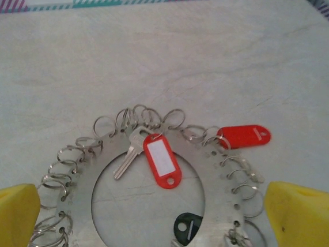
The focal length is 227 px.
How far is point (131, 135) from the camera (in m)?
0.214
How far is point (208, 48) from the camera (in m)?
0.297
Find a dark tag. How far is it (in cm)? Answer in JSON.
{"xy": [188, 227], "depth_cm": 16.0}
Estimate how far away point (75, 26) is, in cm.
34.9
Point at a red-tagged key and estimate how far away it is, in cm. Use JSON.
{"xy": [129, 156], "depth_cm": 20.0}
